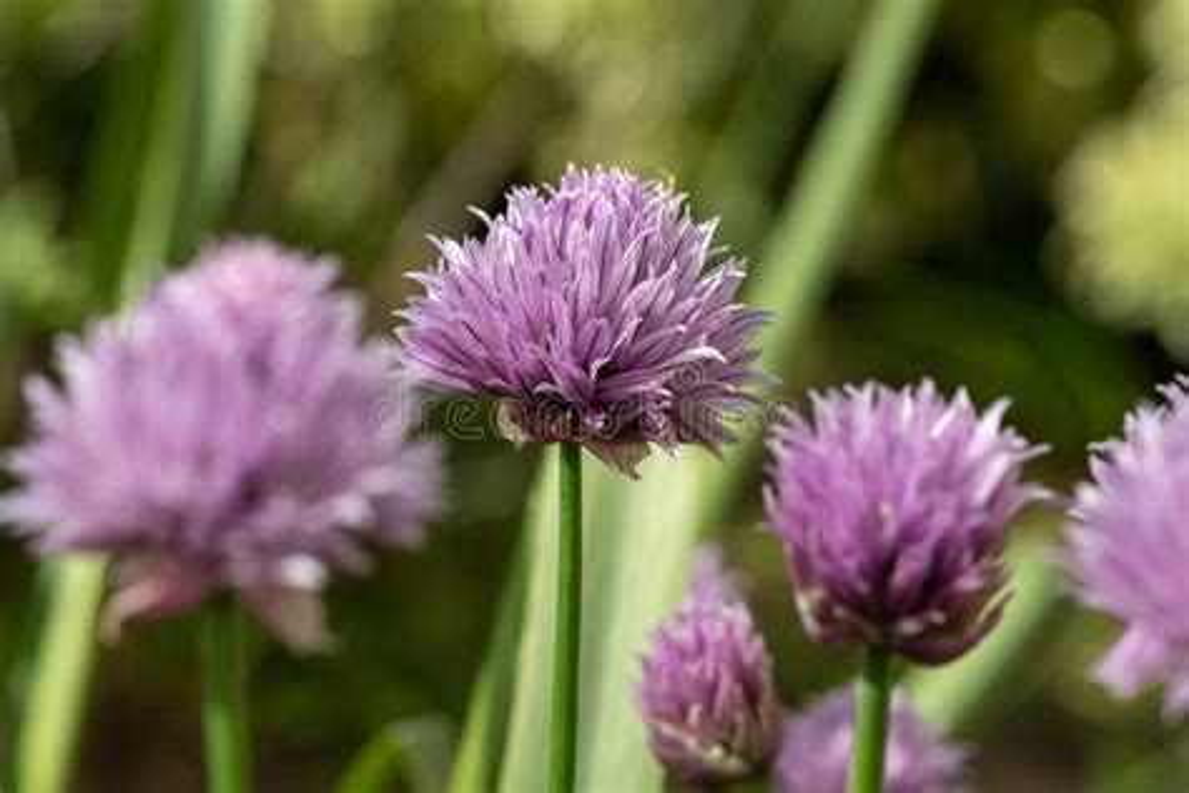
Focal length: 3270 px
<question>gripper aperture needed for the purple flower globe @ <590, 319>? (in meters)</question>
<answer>0.032 meters wide.</answer>
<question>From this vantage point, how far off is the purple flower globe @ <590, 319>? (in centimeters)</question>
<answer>The purple flower globe @ <590, 319> sits about 30.0 centimeters away.</answer>
